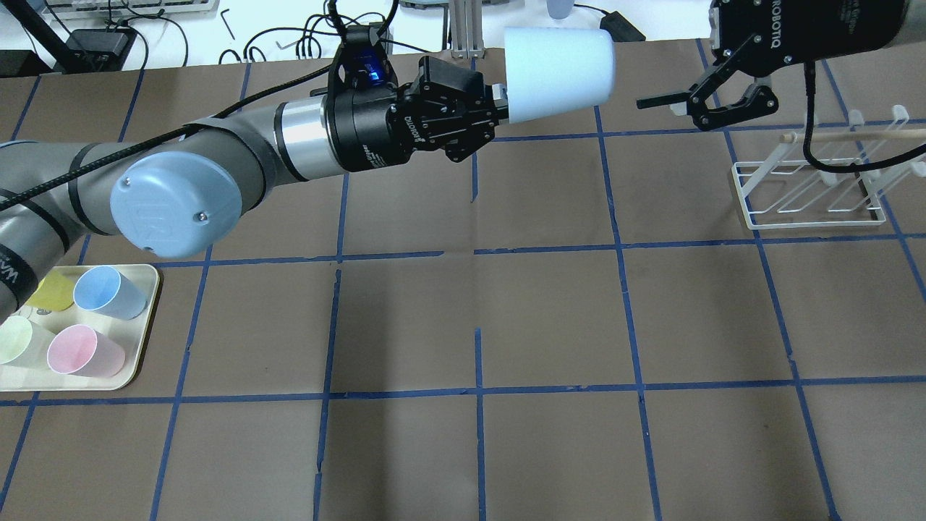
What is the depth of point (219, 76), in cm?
109.4
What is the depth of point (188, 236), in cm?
36.8
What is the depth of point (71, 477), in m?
0.767
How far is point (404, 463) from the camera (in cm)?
74.6
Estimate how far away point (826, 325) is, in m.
0.800
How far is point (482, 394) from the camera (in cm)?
78.0
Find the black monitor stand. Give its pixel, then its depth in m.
(13, 63), 1.170 m
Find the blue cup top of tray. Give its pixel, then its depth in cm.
(100, 288), 84.6 cm
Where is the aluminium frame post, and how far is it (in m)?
(466, 34), 1.005 m
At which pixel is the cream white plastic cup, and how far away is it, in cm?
(24, 342), 78.2 cm
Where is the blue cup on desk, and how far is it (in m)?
(556, 9), 1.187 m
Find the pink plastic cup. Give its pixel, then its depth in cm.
(73, 349), 80.4 cm
